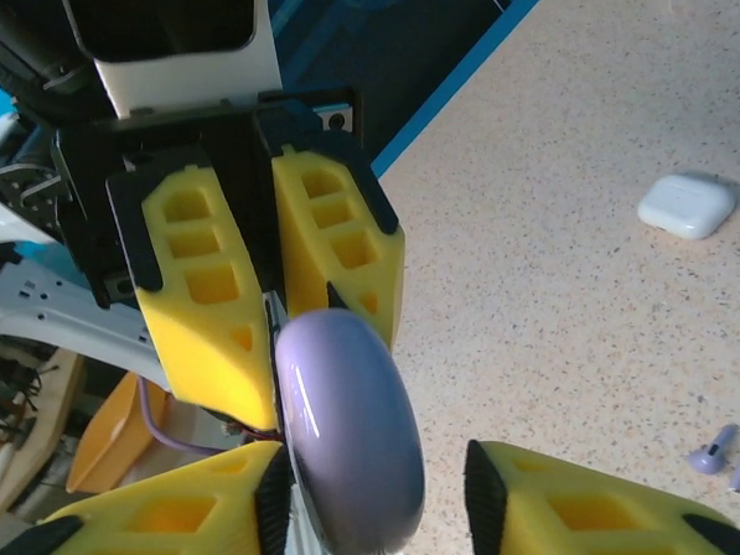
<question>Is the small white rounded box near 687,206 more remote from the camera than the spot at pixel 213,333? Yes or no?</question>
<answer>yes</answer>
<question>Which is closest to the camera between the case near 350,447 and the spot at pixel 185,235?</question>
<answer>case near 350,447</answer>
<question>Determine whether the spot at pixel 118,353 is located at a distance greater than 0.28 m from the camera. Yes or no?</question>
<answer>yes</answer>
